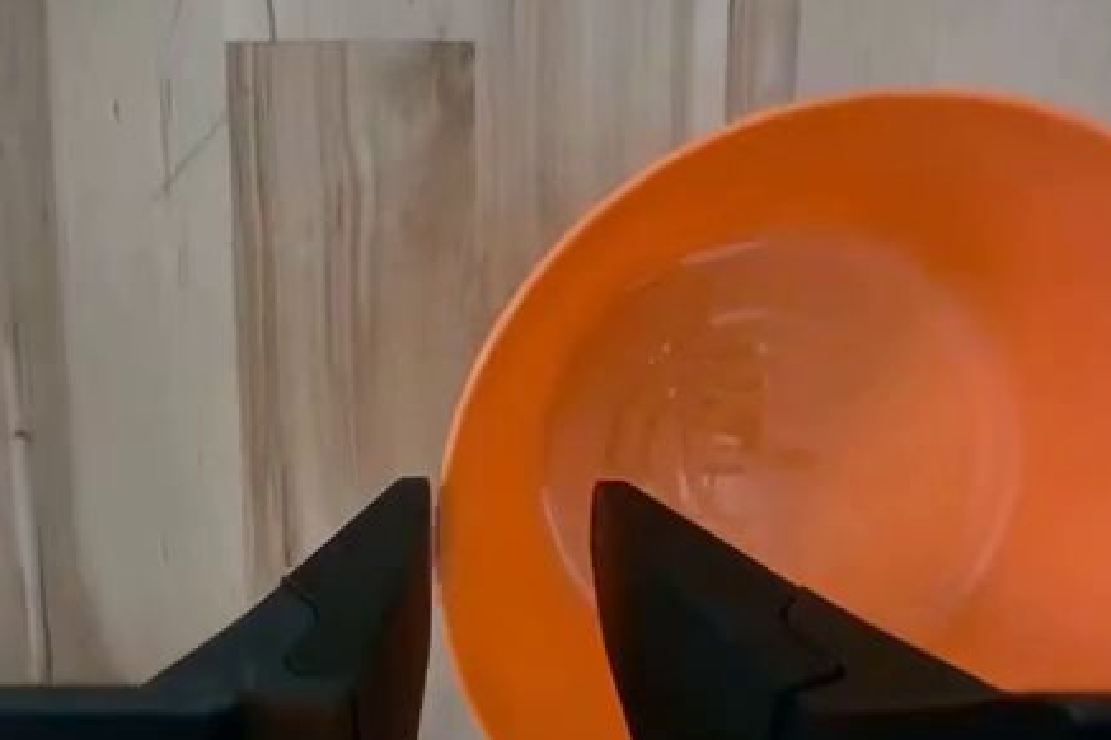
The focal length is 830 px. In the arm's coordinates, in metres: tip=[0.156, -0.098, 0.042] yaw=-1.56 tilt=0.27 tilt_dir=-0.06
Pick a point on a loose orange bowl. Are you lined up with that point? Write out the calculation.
Loose orange bowl: pixel (822, 425)
Going straight down, the gripper lands at: (511, 495)
Gap right in the picture ≈ 0.057 m
Gap up in the picture ≈ 0.007 m
Picture right, in the arm's axes = (cos(yaw), sin(yaw)) = (cos(-1.56), sin(-1.56)) = (0.011, -1.000)
Picture up, in the arm's axes = (-sin(yaw), cos(yaw)) = (1.000, 0.011)
Move = gap right · picture right + gap up · picture up = 0.057 · (0.011, -1.000) + 0.007 · (1.000, 0.011) = (0.008, -0.057) m
New position = tip + move = (0.156, -0.098) + (0.008, -0.057) = (0.164, -0.155) m
Length of the move = √(0.008² + (-0.057)²) = 0.058 m
Lined up (within 0.02 m)? 0.058 ≥ 0.02, so no
